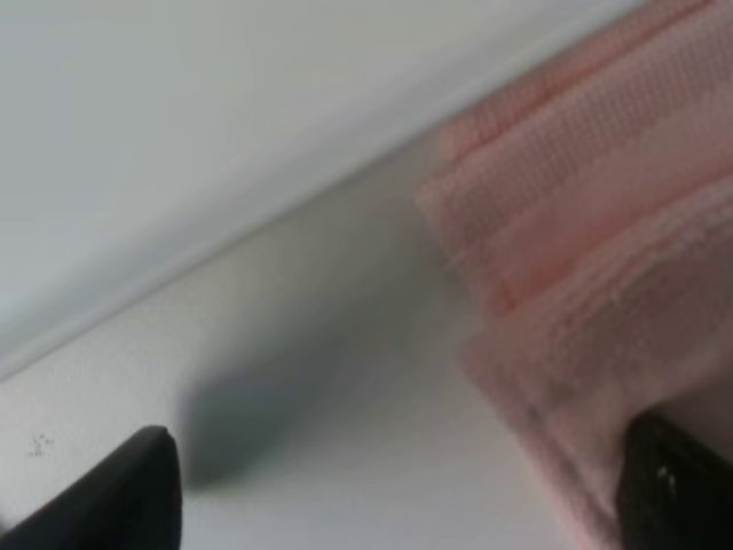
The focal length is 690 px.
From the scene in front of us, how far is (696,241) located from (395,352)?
5.3 cm

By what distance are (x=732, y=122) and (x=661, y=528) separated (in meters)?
0.064

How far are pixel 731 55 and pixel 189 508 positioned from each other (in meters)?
0.120

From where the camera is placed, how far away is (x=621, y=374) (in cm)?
11.8

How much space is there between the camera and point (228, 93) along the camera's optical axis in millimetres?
111

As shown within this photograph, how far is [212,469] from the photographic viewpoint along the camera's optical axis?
0.418 feet

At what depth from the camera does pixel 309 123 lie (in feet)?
0.371

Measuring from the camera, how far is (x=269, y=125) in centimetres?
11.3

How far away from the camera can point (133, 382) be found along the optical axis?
0.123 metres

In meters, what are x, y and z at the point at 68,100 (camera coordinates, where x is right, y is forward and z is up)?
(-0.047, 0.111, 0.027)

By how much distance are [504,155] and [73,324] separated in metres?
0.078

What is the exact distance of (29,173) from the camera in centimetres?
11.3

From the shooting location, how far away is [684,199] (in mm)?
114

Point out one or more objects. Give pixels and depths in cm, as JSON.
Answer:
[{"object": "pink towel", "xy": [584, 229], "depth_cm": 11.6}]

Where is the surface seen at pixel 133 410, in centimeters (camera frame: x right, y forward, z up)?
(-4.1, 12.4, -2.4)
